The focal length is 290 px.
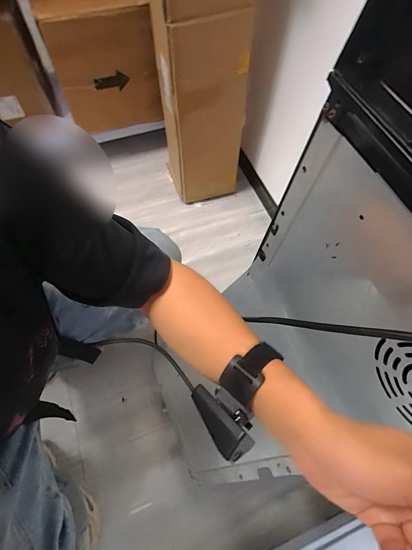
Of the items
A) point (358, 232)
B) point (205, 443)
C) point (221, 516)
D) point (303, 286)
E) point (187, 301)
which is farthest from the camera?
point (221, 516)

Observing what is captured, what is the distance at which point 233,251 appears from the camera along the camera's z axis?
0.98 m

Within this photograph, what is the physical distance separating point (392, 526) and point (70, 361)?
0.66m

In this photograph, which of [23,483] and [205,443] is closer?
[23,483]

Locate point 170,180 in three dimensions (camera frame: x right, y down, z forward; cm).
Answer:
(-13.3, -35.3, 107.7)

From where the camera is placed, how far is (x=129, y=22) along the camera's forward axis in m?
0.76

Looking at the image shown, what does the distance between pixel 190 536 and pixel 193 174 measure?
1006 millimetres

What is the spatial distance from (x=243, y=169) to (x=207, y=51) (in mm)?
489

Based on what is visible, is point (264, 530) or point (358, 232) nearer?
point (358, 232)

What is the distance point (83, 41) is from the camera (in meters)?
0.78

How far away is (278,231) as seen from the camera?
383 mm

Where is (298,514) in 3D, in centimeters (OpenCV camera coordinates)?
(21.2, 55.1, 69.3)

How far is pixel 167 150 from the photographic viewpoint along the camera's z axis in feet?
3.61

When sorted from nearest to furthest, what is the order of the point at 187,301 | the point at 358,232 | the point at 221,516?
the point at 187,301, the point at 358,232, the point at 221,516

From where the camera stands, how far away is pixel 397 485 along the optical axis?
188mm

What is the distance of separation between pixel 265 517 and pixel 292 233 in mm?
688

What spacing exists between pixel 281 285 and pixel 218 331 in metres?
0.21

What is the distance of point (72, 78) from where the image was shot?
0.82 meters

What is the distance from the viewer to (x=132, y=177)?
1.07 meters

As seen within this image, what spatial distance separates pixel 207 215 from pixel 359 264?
0.70 metres

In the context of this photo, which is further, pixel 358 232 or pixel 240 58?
pixel 240 58

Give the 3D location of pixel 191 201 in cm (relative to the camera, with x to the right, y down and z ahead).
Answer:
(-5.3, -26.9, 105.5)

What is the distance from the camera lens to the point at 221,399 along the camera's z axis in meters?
0.28
